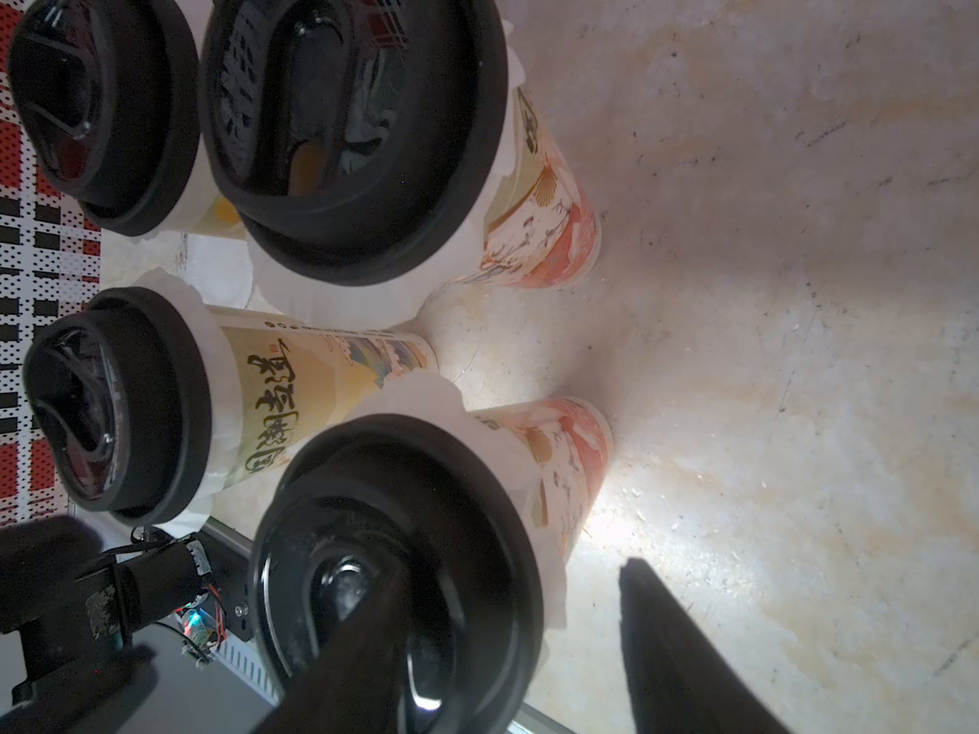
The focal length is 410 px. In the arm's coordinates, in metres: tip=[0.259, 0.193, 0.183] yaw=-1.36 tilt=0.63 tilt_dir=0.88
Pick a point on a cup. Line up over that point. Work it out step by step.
Cup: at (181, 393)
Where the gripper would land: (518, 593)
Offset right in the image ≈ -0.134 m
Offset up in the image ≈ 0.041 m
Image right, in the arm's axes = (cos(yaw), sin(yaw)) = (cos(-1.36), sin(-1.36)) = (0.209, -0.978)
Image up, in the arm's axes = (-sin(yaw), cos(yaw)) = (0.978, 0.209)
Move = offset right * image right + offset up * image up = -0.134 * (0.209, -0.978) + 0.041 * (0.978, 0.209) = (0.012, 0.140) m
Target = tip + move = (0.259, 0.193) + (0.012, 0.140) = (0.271, 0.333) m
Length of the move = sqrt(0.012^2 + 0.140^2) = 0.141 m
Lined up already (within 0.02 m)? 0.141 >= 0.02, so no
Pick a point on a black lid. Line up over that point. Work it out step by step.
Black lid: at (353, 98)
Where the gripper would land: (518, 593)
Offset right in the image ≈ -0.035 m
Offset up in the image ≈ 0.109 m
Image right, in the arm's axes = (cos(yaw), sin(yaw)) = (cos(-1.36), sin(-1.36)) = (0.209, -0.978)
Image up, in the arm's axes = (-sin(yaw), cos(yaw)) = (0.978, 0.209)
Move = offset right * image right + offset up * image up = -0.035 * (0.209, -0.978) + 0.109 * (0.978, 0.209) = (0.099, 0.057) m
Target = tip + move = (0.259, 0.193) + (0.099, 0.057) = (0.358, 0.250) m
Length of the move = sqrt(0.099^2 + 0.057^2) = 0.114 m
Lined up already (within 0.02 m)? 0.114 >= 0.02, so no
